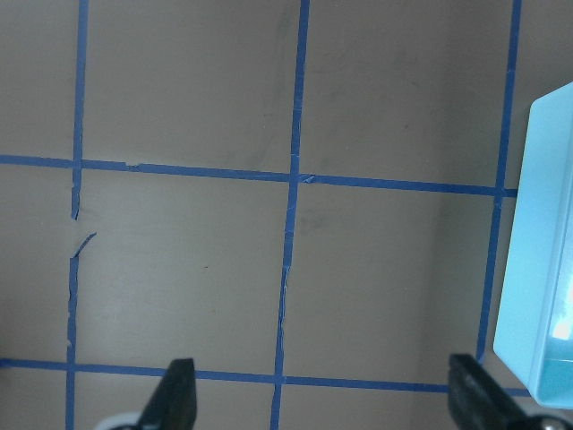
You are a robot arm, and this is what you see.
Measured in 3D, the distance from pixel <32, 354> to pixel <106, 143> is 26.5 centimeters.
Pixel <408, 369> lies at roughly 49.7 centimeters from the camera.
Pixel <88, 365> lies at a distance from pixel <118, 236> of about 15.9 centimeters.
The estimated depth of pixel <88, 365> from the camera is 49.1 centimeters.
